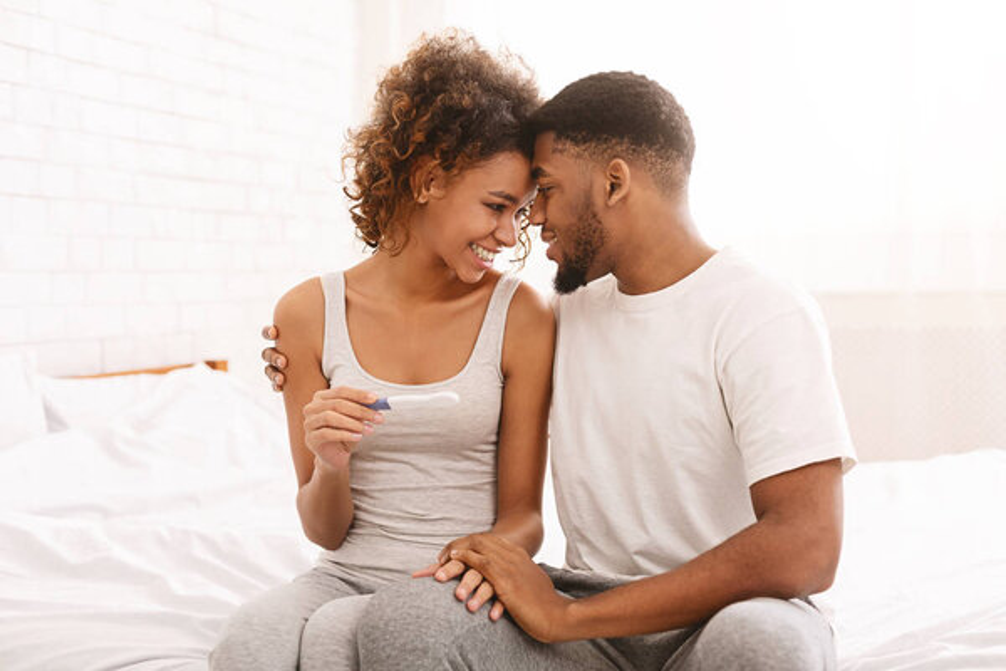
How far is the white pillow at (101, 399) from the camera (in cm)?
230.3
